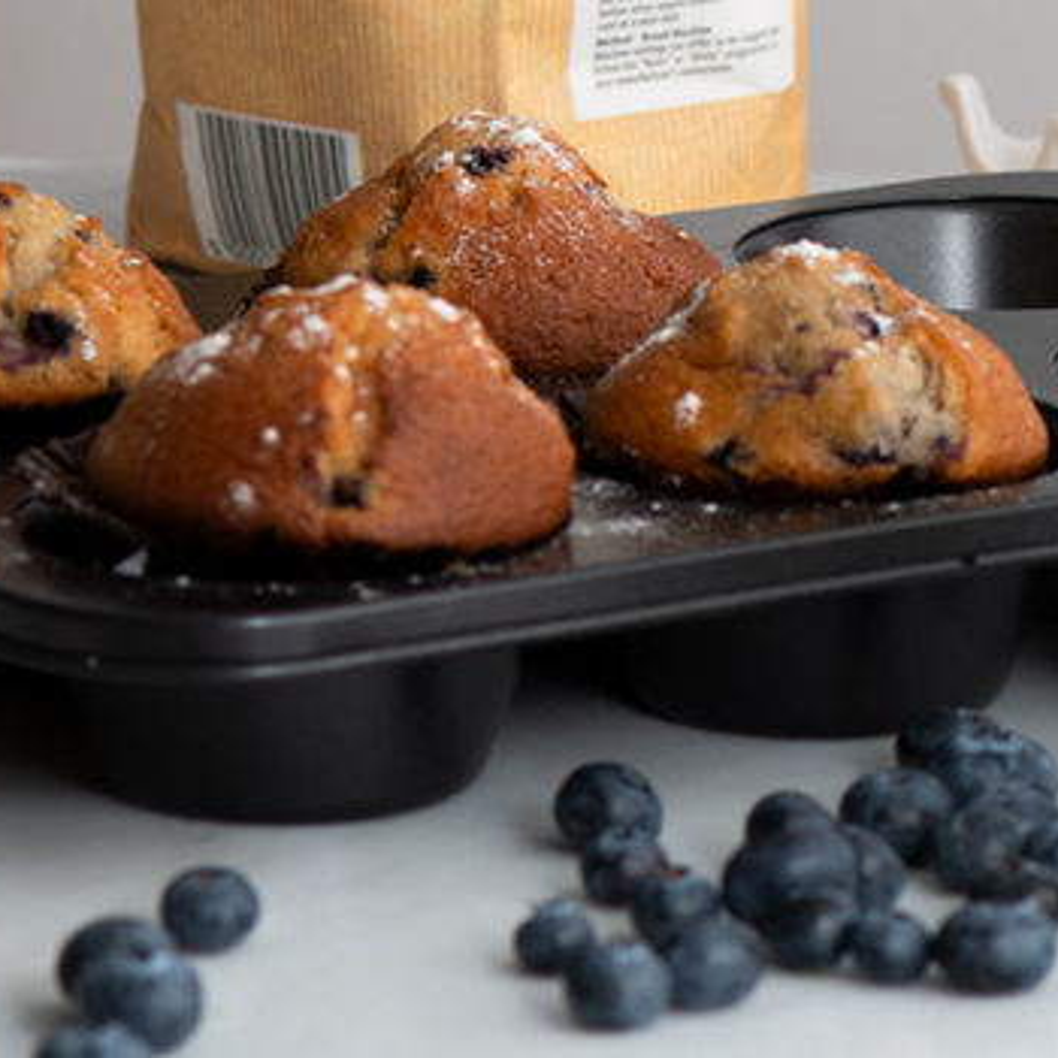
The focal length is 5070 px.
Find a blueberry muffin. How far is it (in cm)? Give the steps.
Pixel: (334, 436)
Endpoints: (92, 442), (566, 436)
Apparent span = sqrt((566 - 92)^2 + (442 - 436)^2) = 474 px
True span: about 7.3 cm
Distance = focal length * true span / apparent span = 5070 * 7.3 / 474 = 78.1 cm
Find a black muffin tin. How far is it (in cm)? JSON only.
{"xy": [636, 569], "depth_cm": 77.4}
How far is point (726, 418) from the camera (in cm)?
81.5
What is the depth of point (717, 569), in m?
0.779
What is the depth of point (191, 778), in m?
0.796
